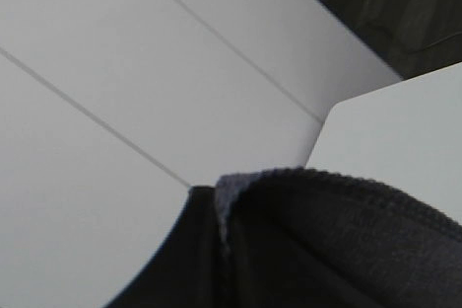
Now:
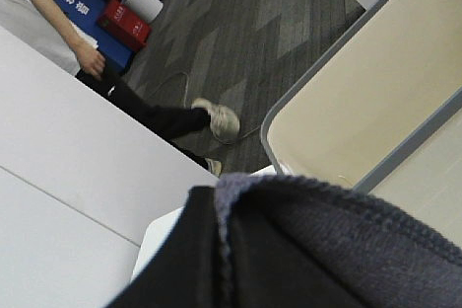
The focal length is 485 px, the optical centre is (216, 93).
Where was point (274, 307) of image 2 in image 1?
on the gripper
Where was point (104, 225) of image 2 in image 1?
[296, 98]
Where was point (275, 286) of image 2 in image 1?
on the gripper
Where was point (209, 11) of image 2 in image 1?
out of view
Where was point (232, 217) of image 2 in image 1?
on the gripper
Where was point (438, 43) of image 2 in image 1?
out of view
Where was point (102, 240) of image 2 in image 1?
[293, 110]
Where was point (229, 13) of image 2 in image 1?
out of view
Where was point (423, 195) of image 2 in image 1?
out of view
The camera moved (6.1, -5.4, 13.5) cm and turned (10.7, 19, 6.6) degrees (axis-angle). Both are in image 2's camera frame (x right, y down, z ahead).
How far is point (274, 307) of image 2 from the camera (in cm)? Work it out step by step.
In image 1: it moves with the camera, so can't triangulate
Depth ≈ 6.9 cm
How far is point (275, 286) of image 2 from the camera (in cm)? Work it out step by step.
In image 1: it moves with the camera, so can't triangulate
Depth ≈ 7.5 cm
